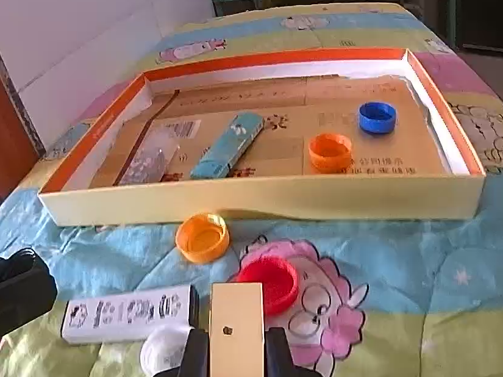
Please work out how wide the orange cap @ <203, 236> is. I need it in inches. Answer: 1.2 in
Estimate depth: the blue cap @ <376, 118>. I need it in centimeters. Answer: 27.7 cm
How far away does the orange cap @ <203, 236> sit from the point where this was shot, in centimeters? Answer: 22.4 cm
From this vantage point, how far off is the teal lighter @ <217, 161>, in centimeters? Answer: 26.0 cm
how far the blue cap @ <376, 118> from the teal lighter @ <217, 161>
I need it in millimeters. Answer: 135 mm
